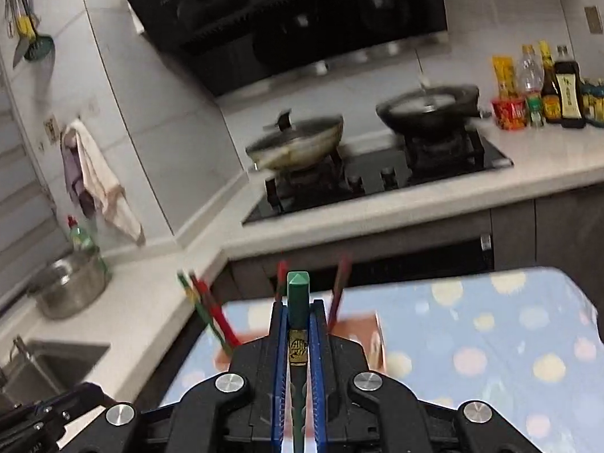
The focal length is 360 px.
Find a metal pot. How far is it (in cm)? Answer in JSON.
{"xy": [298, 145], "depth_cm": 96.1}
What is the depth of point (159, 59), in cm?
99.6
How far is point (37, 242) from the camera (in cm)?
93.5
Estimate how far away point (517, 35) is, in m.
0.973
